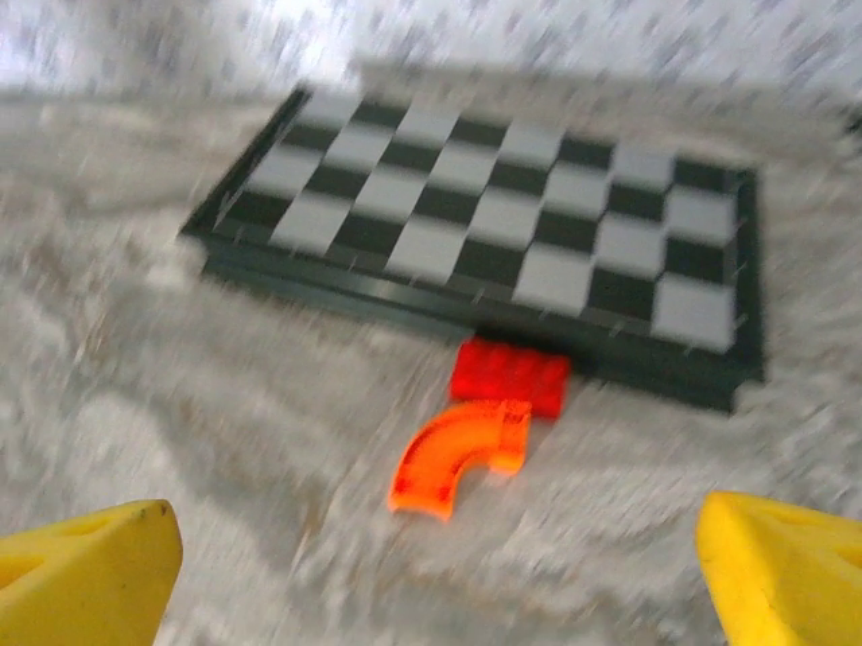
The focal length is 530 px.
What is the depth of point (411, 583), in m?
0.257
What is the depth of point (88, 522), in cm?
8.2
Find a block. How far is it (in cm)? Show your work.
Location: (509, 376)
Edge pixels: (454, 366), (565, 390)
Span in pixels = √((565 - 454)² + (390 - 366)²) = 114 px
True span ≈ 6.3 cm
Distance from the camera = focal length · true span / span in pixels = 530 · 6.3 / 114 = 29.3 cm
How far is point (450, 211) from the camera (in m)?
0.343
